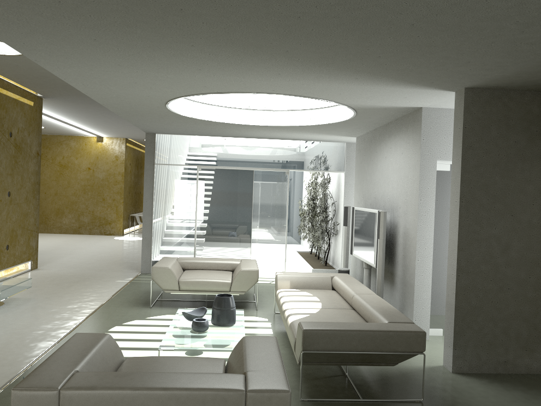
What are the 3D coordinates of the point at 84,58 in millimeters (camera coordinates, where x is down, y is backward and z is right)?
(-1203, -4027, -1543)

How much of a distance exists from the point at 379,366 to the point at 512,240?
176cm

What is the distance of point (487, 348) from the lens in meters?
4.62

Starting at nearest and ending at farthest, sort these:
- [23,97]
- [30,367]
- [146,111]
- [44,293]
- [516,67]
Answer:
[516,67], [30,367], [146,111], [44,293], [23,97]

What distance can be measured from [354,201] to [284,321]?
4.11 metres

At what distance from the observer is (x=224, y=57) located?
3.84 m

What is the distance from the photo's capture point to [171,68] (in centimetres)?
424

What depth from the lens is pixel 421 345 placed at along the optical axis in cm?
390

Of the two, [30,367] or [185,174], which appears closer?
[30,367]

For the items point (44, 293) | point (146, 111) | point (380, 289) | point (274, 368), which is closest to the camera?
point (274, 368)

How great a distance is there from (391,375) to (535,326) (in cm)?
149

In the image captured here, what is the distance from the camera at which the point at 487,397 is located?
4053mm

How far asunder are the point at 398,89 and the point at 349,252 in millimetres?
5306

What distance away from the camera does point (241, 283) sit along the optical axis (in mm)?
6716

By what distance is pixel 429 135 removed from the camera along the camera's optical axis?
5598 mm

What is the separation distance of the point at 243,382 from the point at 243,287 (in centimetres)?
401

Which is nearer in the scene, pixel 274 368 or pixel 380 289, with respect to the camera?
pixel 274 368

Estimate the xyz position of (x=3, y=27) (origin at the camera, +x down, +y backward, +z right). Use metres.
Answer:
(-1.20, -3.32, -1.83)

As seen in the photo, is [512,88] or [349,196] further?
[349,196]

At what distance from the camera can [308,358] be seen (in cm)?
395

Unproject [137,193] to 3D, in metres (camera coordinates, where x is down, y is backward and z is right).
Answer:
(-0.36, -18.61, -5.09)

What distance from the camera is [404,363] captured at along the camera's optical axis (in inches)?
190

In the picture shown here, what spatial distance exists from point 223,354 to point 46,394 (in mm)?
2498
